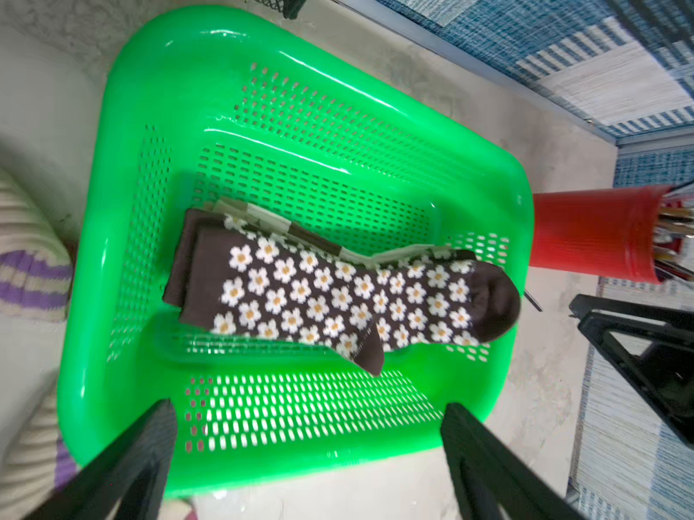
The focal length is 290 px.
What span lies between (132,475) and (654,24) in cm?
58.1

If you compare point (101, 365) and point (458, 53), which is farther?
point (458, 53)

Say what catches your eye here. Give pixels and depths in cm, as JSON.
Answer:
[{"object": "dark-brown daisy knit socks", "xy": [320, 297], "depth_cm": 25.4}, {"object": "red pencil cup", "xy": [591, 234], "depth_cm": 38.4}, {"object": "green perforated plastic basket", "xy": [90, 279], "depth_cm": 12.4}]

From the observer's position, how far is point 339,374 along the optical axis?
0.942 feet

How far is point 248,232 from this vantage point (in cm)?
21.4

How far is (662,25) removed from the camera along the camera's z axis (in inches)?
14.34

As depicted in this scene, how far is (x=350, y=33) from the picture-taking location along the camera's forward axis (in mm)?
291

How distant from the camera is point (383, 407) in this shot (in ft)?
0.881

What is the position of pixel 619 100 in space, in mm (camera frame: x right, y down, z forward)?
(434, -242, 511)

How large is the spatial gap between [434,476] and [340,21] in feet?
1.790

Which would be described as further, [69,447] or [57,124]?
[57,124]

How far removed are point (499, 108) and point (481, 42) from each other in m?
0.089

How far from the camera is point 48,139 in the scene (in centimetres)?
17.5

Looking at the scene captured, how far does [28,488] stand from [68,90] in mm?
265

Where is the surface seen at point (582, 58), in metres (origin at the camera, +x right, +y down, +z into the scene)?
(0.308, -0.250, 0.412)

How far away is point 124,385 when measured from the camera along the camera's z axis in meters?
0.161

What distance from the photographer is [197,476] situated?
16.1 centimetres

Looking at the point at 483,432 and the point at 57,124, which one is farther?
the point at 57,124
